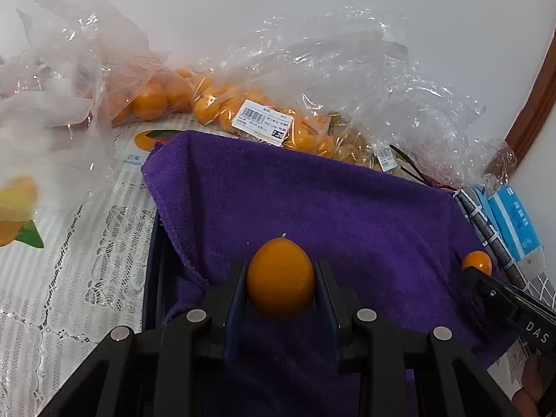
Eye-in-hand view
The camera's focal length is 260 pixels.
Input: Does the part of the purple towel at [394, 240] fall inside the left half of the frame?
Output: no
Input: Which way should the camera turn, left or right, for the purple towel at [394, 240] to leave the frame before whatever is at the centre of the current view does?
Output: left
